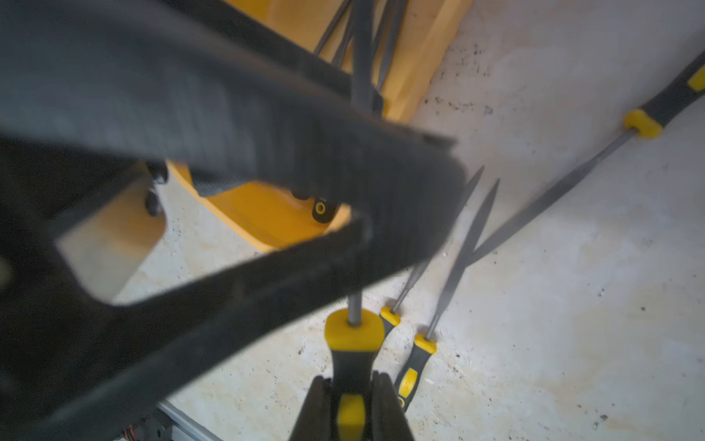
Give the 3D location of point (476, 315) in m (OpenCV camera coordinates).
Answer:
(0.086, 0.062, 0.182)

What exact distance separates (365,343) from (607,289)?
0.544ft

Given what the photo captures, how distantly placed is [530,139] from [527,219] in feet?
0.149

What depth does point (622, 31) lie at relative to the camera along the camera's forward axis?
0.461ft

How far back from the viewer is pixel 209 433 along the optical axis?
0.997 ft

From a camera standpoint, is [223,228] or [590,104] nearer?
[590,104]

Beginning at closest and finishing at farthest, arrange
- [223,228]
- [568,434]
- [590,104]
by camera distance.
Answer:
[590,104] < [568,434] < [223,228]

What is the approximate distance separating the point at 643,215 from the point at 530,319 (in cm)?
8.0

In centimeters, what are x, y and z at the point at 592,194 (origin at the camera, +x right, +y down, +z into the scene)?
(13.8, -1.4, 15.2)

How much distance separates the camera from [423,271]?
192 mm

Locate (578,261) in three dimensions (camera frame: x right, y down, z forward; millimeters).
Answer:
(136, 23, 158)

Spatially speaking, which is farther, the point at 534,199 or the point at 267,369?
the point at 267,369

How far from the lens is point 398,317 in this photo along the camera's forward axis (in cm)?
19.8

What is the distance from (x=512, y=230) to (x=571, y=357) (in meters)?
0.083

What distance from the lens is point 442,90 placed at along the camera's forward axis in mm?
174

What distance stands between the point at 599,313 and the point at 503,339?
55mm

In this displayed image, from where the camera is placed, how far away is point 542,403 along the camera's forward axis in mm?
173

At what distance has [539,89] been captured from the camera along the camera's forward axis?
15.5 centimetres

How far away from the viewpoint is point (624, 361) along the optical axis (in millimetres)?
155

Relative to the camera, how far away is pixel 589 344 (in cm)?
16.0

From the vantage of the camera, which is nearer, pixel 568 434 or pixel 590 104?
pixel 590 104

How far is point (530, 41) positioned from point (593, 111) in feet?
0.167

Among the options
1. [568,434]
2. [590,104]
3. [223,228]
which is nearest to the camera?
[590,104]
